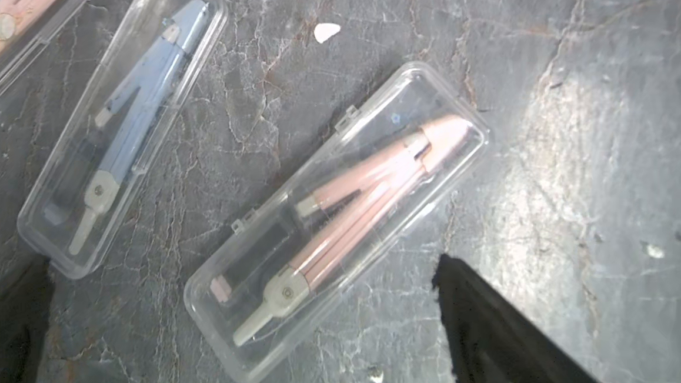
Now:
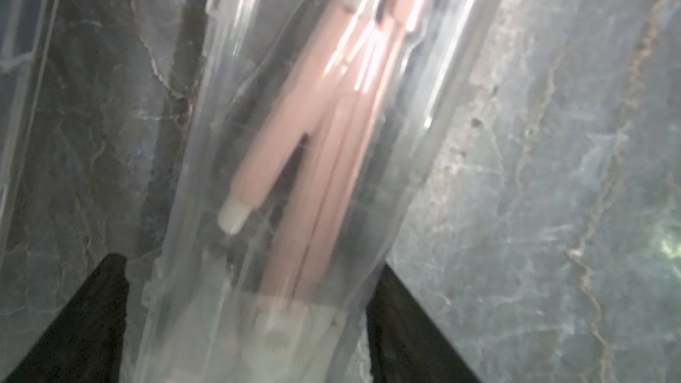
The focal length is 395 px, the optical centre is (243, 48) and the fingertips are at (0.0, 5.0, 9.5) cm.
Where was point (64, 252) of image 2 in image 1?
[157, 227]
